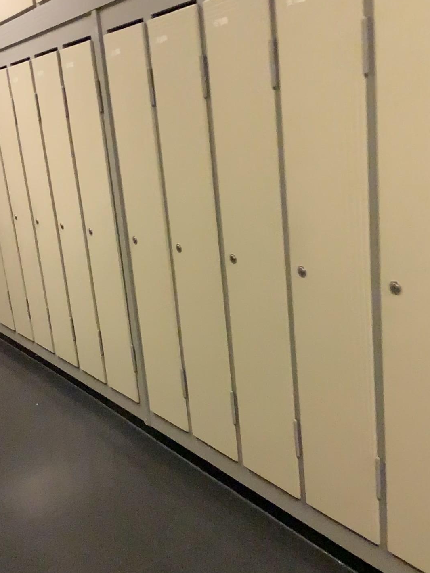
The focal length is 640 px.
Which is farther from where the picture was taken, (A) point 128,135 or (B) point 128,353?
(B) point 128,353

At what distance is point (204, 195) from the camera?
85.3 inches

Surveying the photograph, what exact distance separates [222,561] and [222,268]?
96 centimetres

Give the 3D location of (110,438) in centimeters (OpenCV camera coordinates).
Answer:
(-49, 71, 301)

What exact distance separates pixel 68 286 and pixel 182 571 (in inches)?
65.3

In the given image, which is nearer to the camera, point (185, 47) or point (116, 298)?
point (185, 47)

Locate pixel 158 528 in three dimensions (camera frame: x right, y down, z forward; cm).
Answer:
(-20, 86, 229)

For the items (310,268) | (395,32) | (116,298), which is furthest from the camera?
(116,298)

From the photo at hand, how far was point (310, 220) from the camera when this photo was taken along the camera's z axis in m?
1.80

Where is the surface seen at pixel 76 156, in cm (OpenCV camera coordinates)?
(-63, -59, 288)

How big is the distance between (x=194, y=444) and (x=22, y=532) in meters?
0.73

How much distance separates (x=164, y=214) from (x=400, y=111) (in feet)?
3.60

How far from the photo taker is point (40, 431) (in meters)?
3.09

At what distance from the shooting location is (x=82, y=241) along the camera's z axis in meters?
3.03

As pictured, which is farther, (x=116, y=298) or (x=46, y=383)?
(x=46, y=383)

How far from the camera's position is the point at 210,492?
250 centimetres

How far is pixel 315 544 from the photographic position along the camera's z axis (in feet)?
6.99

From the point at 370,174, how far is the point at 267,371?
31.0 inches

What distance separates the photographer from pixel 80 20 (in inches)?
103

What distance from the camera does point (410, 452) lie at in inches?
67.0

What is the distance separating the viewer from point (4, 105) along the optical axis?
3471 mm

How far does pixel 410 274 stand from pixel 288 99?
0.58 metres

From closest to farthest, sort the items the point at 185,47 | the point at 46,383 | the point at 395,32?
1. the point at 395,32
2. the point at 185,47
3. the point at 46,383
